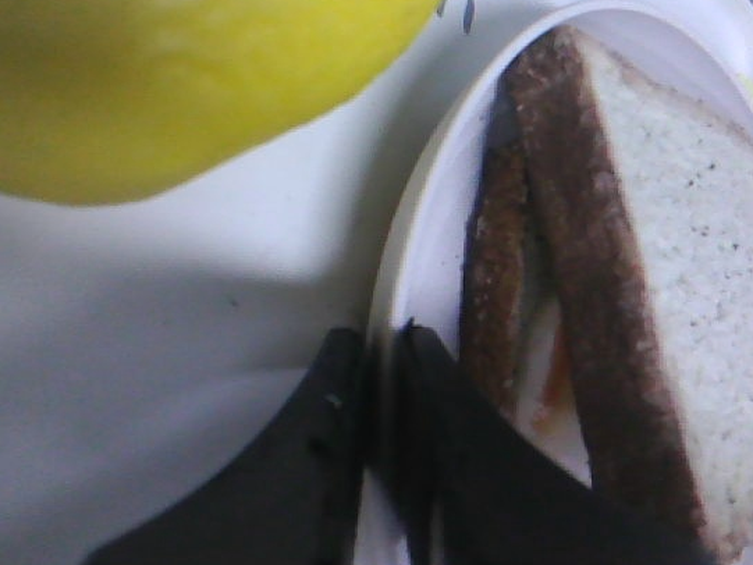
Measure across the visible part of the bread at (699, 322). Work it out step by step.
Real size ≈ 10.8 cm
Opposite edges: (645, 76), (748, 544)
Size in the image = sqrt((748 - 645)^2 + (544 - 76)^2) = 479 px
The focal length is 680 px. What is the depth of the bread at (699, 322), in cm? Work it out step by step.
Distance = focal length * real size / size in the image = 680 * 10.8 / 479 = 15.3 cm
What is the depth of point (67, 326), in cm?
10.3
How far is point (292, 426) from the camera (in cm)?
8.6
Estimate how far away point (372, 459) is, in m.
0.116
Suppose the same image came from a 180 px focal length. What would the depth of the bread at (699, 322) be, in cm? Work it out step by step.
Distance = focal length * real size / size in the image = 180 * 10.8 / 479 = 4.1 cm
